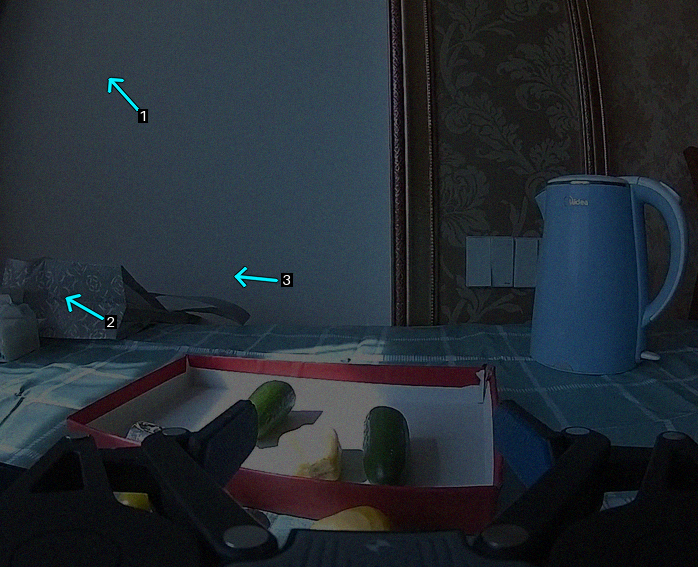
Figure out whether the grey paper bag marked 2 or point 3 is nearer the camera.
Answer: grey paper bag marked 2
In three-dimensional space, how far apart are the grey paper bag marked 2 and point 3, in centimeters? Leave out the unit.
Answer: 34.7
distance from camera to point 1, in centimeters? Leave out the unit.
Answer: 88.3
